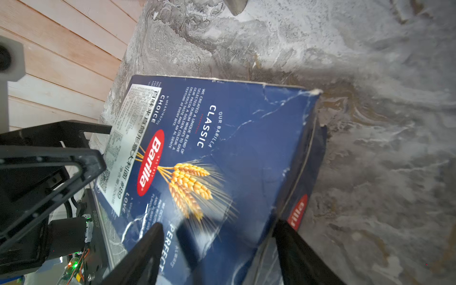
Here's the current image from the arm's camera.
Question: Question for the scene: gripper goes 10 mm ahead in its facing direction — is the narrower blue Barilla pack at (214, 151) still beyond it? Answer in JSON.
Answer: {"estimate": true}

